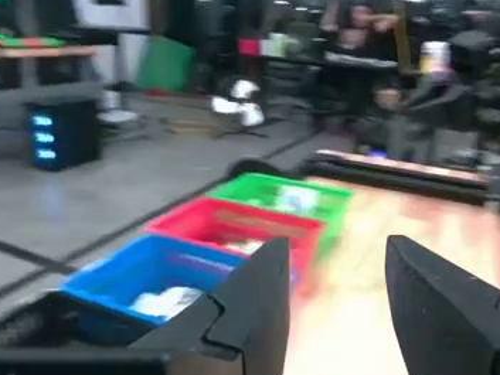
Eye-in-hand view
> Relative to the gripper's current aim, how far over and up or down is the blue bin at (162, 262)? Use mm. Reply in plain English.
Approximately 142 millimeters left and 168 millimeters down.
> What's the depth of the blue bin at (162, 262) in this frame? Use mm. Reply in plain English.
Around 438 millimeters.
